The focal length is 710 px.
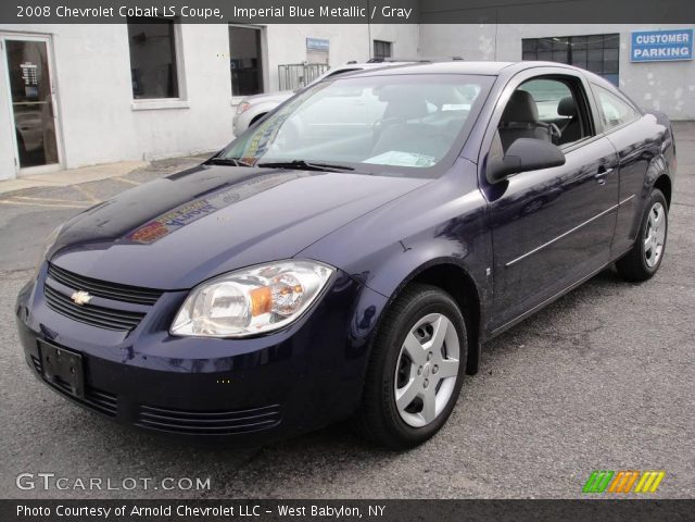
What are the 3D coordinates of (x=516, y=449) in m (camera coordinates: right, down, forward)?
(0.70, 0.78, 2.92)

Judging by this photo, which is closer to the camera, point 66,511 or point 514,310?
point 66,511

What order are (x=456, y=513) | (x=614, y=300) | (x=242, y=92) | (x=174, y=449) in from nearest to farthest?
(x=456, y=513), (x=174, y=449), (x=614, y=300), (x=242, y=92)

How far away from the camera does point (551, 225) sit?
3703 mm

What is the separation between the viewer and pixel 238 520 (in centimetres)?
250

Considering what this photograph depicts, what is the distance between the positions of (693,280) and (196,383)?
4245mm

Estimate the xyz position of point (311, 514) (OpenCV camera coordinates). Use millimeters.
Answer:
(-130, 906, 2521)

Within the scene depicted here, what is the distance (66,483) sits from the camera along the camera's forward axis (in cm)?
274

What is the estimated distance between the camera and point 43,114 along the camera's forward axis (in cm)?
1173

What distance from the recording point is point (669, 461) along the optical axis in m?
2.81

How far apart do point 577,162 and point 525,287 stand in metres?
0.90

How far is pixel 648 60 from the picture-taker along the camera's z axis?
66.9 feet

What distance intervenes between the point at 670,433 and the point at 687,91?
19898 mm

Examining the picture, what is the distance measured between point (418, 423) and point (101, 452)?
133cm

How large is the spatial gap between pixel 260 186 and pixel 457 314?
1.08 m

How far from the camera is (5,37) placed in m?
10.9

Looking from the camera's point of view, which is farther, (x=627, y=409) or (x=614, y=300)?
(x=614, y=300)

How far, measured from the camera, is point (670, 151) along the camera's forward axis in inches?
211

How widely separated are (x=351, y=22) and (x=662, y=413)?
17.4m

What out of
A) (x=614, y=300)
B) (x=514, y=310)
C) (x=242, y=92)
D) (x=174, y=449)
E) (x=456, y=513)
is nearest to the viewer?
(x=456, y=513)

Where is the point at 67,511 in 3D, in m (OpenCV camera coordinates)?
(-1.02, 0.91, 2.57)

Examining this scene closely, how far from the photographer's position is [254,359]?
2.37 m

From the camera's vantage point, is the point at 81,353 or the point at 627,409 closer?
the point at 81,353
